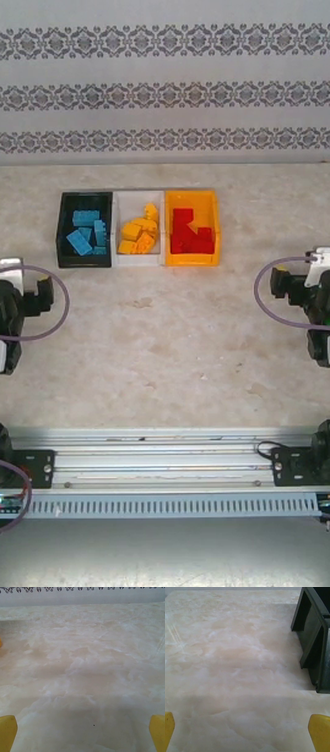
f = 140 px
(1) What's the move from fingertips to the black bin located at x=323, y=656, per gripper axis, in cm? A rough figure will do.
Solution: right: 8 cm, then up: 3 cm, then forward: 6 cm
